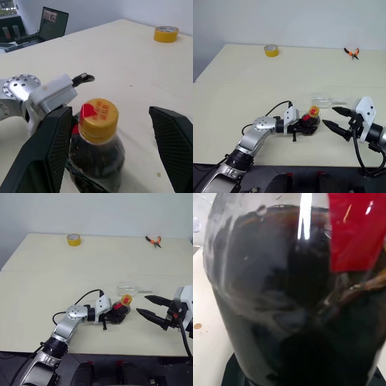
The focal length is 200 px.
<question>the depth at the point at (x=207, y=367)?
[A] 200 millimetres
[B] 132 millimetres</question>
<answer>[B] 132 millimetres</answer>
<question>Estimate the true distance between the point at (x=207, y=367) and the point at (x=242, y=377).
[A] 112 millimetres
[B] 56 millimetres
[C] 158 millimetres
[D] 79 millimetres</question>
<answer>[D] 79 millimetres</answer>
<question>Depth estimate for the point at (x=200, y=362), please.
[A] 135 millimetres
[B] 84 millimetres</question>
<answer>[A] 135 millimetres</answer>
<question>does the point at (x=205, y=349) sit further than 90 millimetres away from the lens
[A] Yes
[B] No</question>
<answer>[A] Yes</answer>
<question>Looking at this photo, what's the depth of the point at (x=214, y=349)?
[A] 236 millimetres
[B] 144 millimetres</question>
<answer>[B] 144 millimetres</answer>
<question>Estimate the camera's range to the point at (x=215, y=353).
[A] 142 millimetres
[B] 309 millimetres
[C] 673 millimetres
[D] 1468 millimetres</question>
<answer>[A] 142 millimetres</answer>
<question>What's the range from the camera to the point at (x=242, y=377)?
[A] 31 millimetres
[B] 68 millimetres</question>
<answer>[B] 68 millimetres</answer>
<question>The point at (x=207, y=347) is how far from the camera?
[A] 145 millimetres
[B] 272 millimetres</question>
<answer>[A] 145 millimetres</answer>
